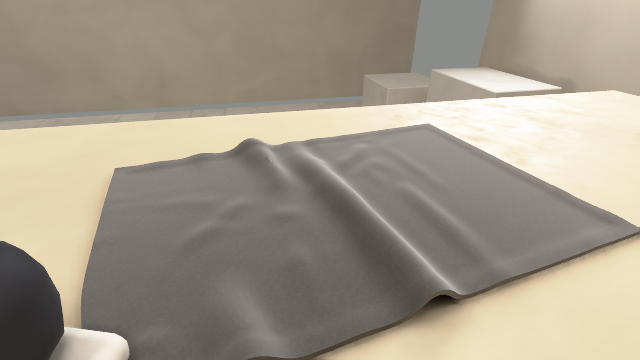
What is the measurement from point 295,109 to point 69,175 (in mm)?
2816

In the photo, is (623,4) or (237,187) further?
(623,4)

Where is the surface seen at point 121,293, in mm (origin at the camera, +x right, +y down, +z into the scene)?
(-136, 78, 222)

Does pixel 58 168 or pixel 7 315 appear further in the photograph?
pixel 58 168

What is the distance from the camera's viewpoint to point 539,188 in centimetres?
35.2

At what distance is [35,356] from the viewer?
0.458 ft

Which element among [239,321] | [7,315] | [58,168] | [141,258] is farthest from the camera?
[58,168]

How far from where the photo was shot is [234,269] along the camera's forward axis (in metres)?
0.243

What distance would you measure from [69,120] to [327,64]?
2375 millimetres

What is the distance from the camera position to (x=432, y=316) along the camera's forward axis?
0.213 m

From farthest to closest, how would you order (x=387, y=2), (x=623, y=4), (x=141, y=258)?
(x=387, y=2), (x=623, y=4), (x=141, y=258)

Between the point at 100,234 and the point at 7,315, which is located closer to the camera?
the point at 7,315

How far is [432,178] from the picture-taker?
1.208 feet

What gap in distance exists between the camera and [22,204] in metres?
0.322

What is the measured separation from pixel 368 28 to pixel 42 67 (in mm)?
2925

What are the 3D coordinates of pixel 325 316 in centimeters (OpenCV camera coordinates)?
(0.4, 8.7, 20.7)

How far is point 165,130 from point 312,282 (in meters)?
0.390

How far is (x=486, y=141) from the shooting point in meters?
0.478

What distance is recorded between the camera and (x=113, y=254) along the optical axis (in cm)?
25.5

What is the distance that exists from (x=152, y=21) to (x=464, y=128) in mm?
3076

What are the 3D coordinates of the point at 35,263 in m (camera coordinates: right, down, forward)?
(-0.130, 0.038, 0.149)

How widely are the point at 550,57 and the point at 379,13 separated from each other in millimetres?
1749

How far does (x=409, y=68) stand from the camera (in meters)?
3.546
